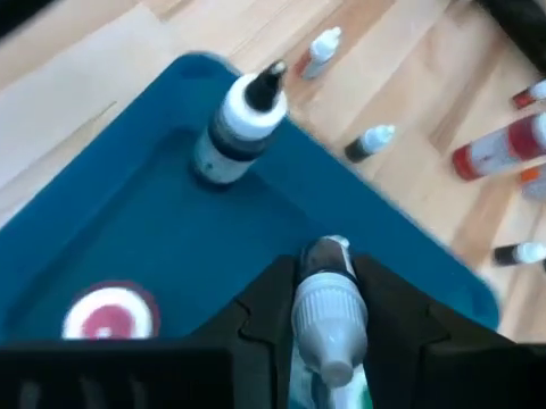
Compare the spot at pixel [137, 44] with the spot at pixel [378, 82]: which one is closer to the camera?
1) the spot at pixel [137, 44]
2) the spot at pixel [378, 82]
1)
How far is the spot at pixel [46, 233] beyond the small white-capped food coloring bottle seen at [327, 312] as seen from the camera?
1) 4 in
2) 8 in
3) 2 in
1)
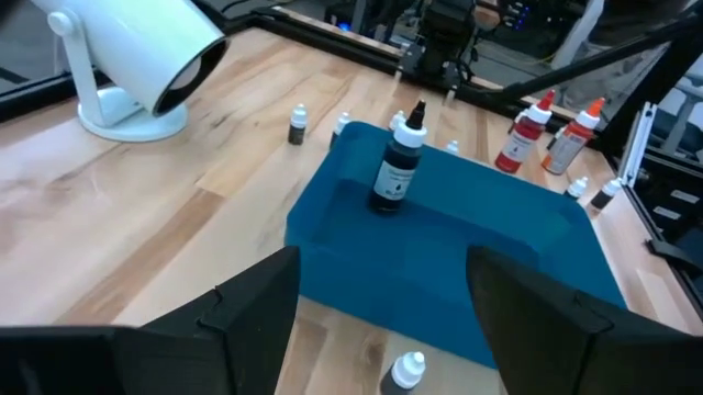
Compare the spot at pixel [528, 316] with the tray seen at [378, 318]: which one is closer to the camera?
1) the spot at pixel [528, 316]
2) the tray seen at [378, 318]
1)
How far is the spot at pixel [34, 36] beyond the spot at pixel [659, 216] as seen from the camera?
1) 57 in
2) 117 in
1)
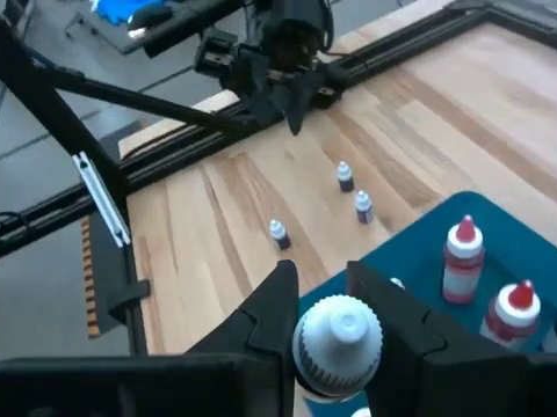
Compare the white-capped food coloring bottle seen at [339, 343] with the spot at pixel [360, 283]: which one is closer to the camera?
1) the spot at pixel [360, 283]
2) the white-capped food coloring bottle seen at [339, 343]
2)
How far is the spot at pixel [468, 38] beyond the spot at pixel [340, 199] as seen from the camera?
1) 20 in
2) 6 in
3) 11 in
2)
